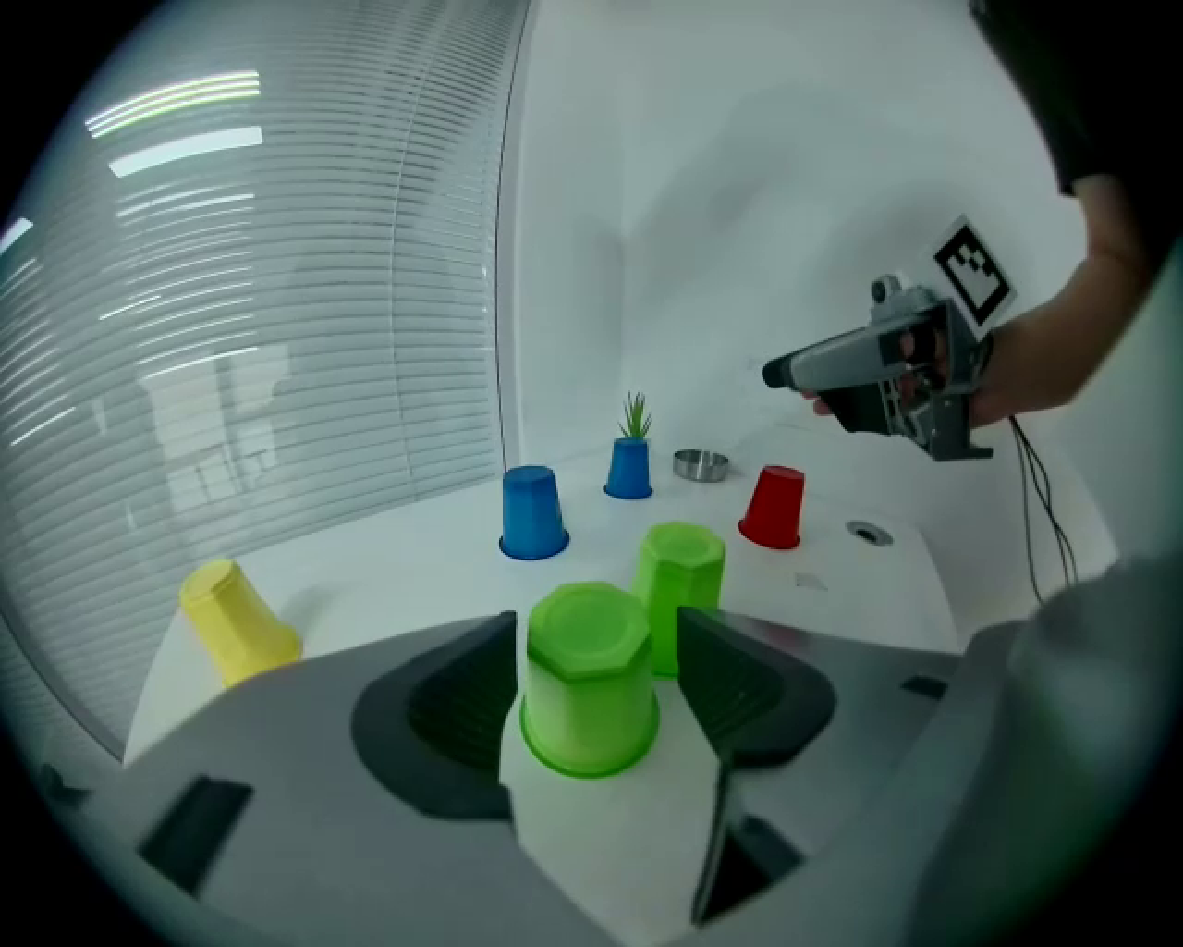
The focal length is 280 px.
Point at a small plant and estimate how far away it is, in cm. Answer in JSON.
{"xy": [638, 422], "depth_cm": 53.2}
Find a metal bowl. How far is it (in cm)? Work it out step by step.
Location: (692, 468)
Opposite edges: (673, 466), (727, 466)
Size in the image = 727 - 673 = 54 px
True size ≈ 9.5 cm
Distance from the camera = focal length * true size / size in the image = 280 * 9.5 / 54 = 49.3 cm
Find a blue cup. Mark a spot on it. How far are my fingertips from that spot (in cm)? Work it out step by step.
Where the fingertips would meet: at (610, 600), depth ≈ 11.0 cm
Blue cup: at (531, 531), depth ≈ 25.9 cm
Forward = object depth - fingertip depth = 25.9 - 11.0 = 14.9 cm
Right of the fingertips ≈ -6.5 cm
Down from the fingertips ≈ 0.3 cm
Distance = sqrt(forward^2 + right^2 + down^2) = sqrt(14.9^2 + (-6.5)^2 + 0.3^2) = 16.3 cm
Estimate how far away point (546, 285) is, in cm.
44.3
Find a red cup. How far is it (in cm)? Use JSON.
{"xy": [769, 524], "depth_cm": 26.9}
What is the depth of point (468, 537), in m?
0.299
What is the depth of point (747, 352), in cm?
42.9
